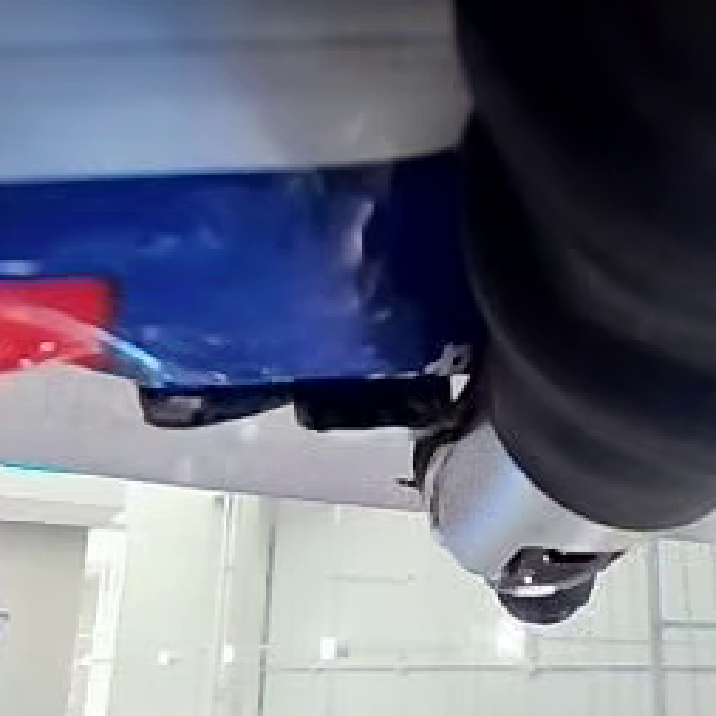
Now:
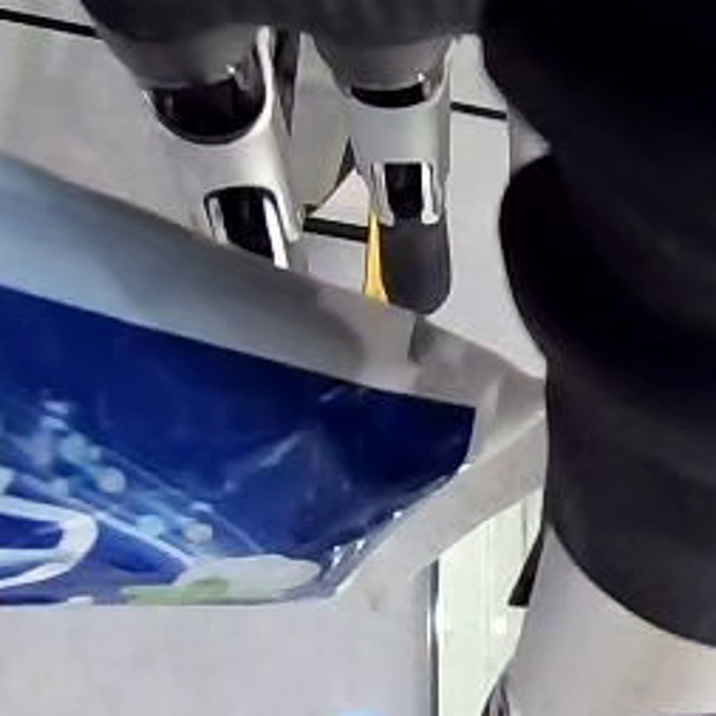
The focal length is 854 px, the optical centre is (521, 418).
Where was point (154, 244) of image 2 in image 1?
moved
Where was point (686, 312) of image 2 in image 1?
on the gripper
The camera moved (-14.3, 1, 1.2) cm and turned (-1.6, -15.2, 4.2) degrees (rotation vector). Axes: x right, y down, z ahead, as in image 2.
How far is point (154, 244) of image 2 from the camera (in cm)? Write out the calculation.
Match in image 1: it moved, so can't triangulate
Depth ≈ 8.6 cm
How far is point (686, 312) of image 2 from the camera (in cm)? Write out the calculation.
Match in image 1: it moves with the camera, so can't triangulate
Depth ≈ 6.5 cm
